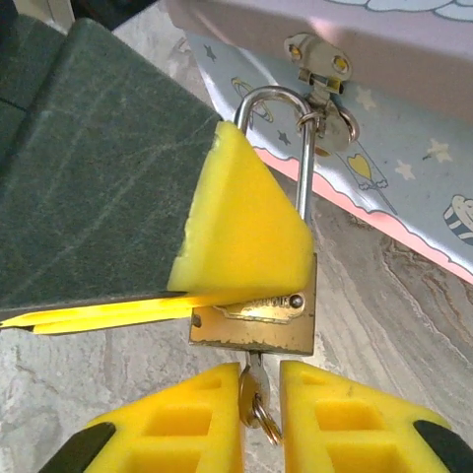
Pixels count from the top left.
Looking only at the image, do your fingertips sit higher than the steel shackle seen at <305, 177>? No.
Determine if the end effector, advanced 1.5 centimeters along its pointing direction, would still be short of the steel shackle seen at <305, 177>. Yes.
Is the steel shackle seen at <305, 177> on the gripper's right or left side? It's right for the steel shackle seen at <305, 177>.
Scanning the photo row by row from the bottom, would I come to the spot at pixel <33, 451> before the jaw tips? Yes.
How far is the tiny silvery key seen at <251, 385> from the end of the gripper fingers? 1.5 centimeters, roughly.
